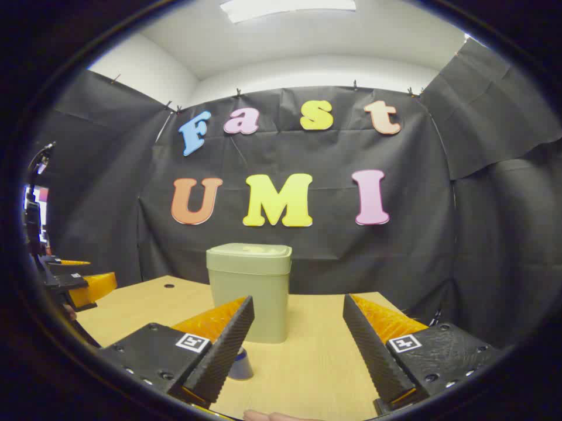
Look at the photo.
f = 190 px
Distance of pixel <188, 314> from the lens? Roughly is fine.
51 cm
How far is pixel <143, 222> from where the picture was taken? Roughly is fine.
93 cm
Which of the two, pixel <171, 168> or pixel <374, 223>, is further from the camera?
pixel <171, 168>
Which is more close to camera, pixel <180, 254> or pixel <230, 130>?
pixel <180, 254>
